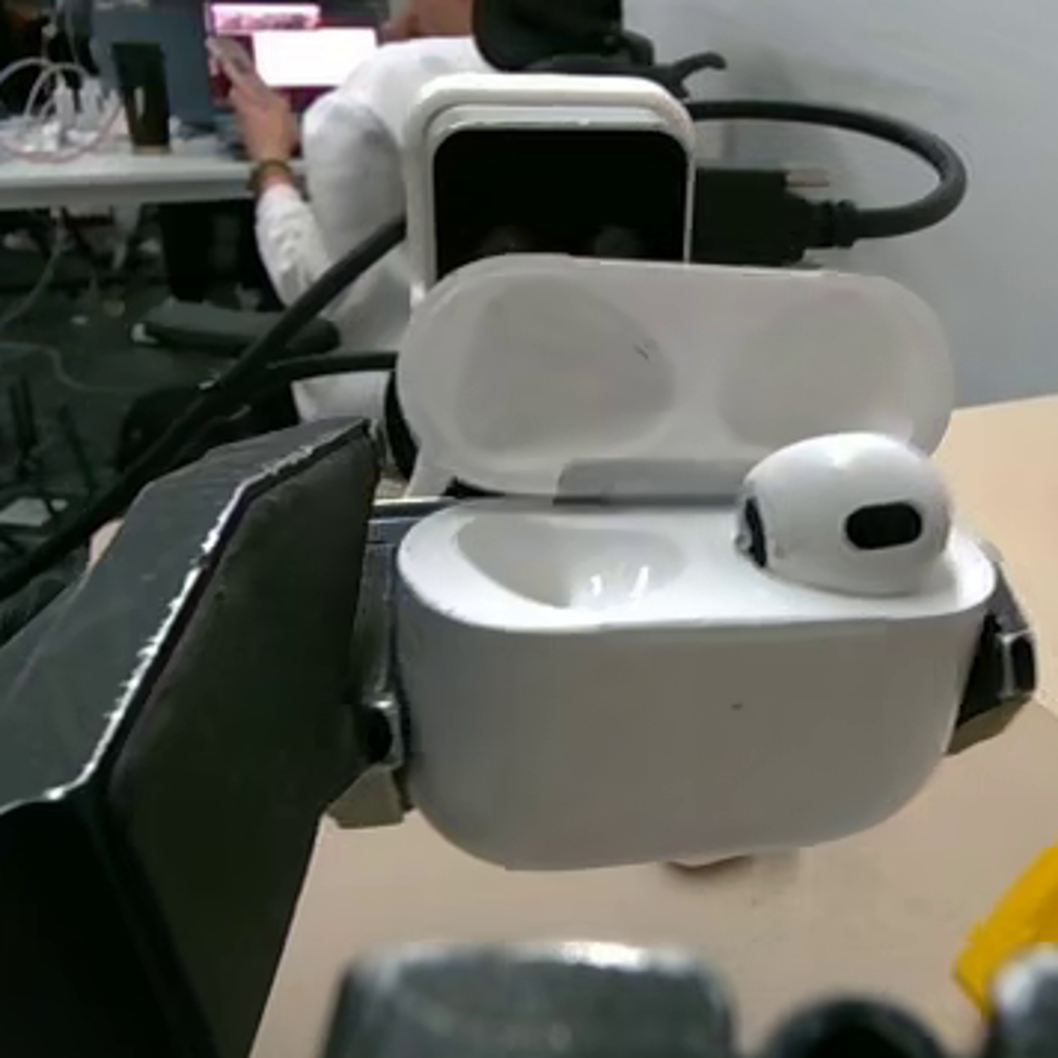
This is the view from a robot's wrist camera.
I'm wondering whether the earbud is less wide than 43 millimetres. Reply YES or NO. YES
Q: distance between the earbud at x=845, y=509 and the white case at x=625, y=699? approximately 24 millimetres
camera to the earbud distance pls approximately 100 millimetres
